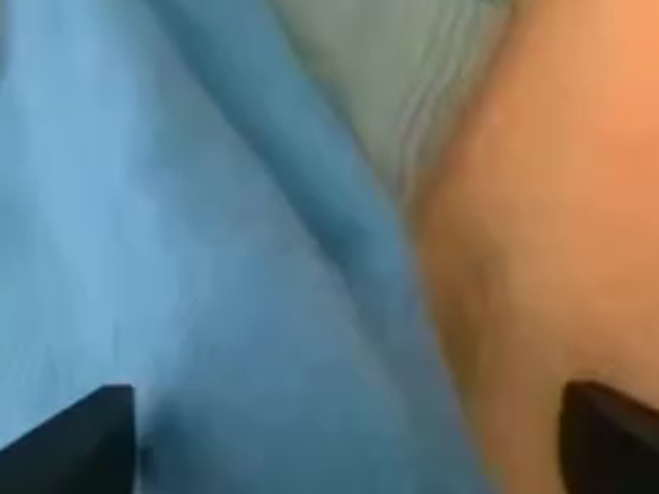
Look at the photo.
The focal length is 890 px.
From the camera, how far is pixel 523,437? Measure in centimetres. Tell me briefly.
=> Approximately 11.5 centimeters.
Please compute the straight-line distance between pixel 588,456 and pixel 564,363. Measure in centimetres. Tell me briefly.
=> Roughly 1.5 centimeters.
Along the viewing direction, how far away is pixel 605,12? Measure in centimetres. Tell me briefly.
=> Roughly 11.1 centimeters.
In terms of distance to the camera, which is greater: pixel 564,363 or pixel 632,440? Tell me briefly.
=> That's pixel 564,363.
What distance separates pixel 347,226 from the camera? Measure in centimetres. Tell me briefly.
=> Estimated at 12.2 centimeters.
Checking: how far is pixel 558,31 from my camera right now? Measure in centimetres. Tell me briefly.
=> 11.5 centimeters, roughly.
